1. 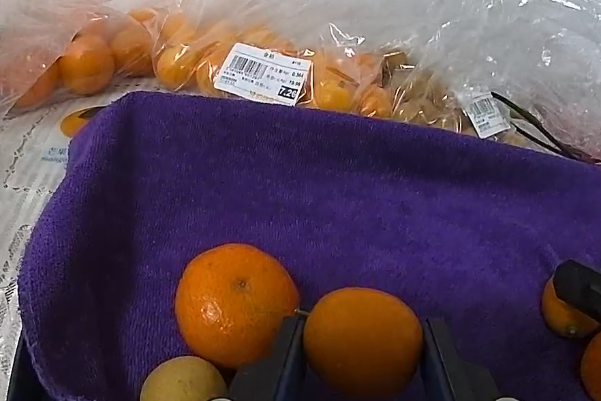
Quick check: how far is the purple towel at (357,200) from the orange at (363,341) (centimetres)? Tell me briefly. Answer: Estimated: 12.1 cm.
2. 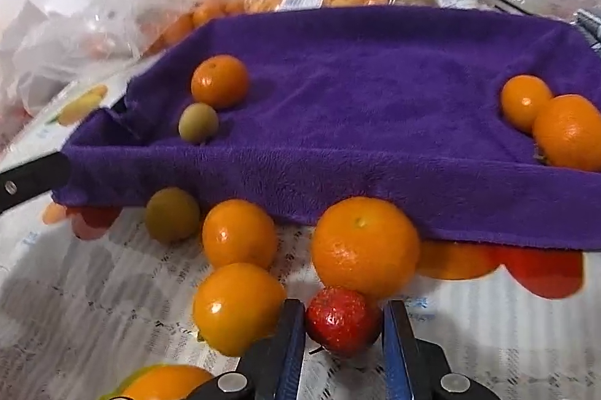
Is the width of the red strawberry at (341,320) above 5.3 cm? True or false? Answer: false
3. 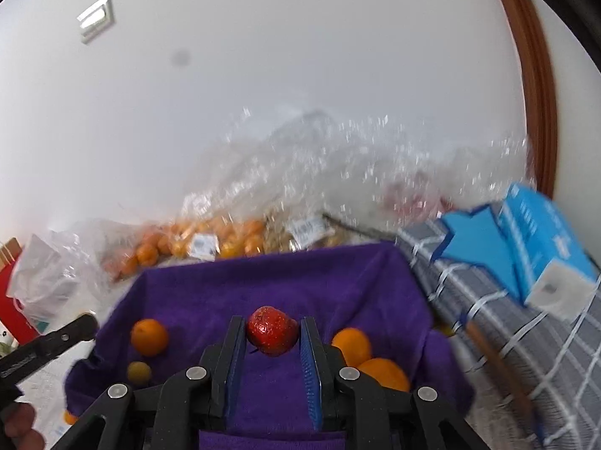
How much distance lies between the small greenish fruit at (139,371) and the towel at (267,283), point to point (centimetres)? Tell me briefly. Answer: Best guess: 17.2 cm.
